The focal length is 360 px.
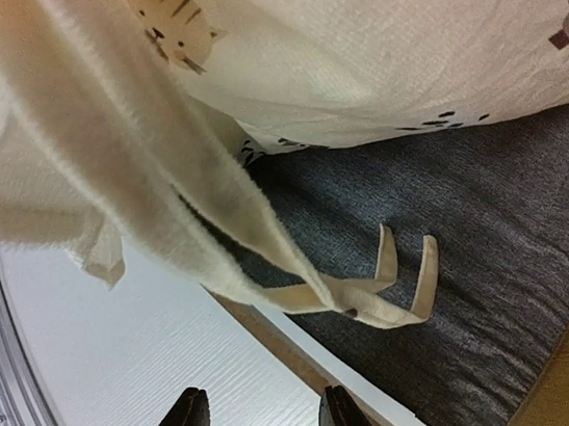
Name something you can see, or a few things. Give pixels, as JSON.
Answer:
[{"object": "loose tie", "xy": [388, 265]}]

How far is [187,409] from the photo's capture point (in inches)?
3.09

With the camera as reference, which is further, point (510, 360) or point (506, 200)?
point (506, 200)

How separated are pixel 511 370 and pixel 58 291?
0.44 metres

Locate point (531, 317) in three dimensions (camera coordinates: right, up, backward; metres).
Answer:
(0.156, -0.064, -0.183)

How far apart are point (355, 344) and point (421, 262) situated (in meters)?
0.07

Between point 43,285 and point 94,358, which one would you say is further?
point 43,285

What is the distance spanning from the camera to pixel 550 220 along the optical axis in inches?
7.96

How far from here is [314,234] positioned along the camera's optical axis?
24.6 centimetres

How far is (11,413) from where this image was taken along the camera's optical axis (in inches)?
11.52

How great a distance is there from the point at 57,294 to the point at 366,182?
36.0cm

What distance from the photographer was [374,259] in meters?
0.23

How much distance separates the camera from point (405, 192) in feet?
0.78

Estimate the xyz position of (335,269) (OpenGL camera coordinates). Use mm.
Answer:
(34, -37, -231)

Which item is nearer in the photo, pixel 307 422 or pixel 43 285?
pixel 307 422

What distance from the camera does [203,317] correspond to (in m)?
0.31

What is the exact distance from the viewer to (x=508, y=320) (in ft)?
0.61

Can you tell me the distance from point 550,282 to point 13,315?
563 millimetres
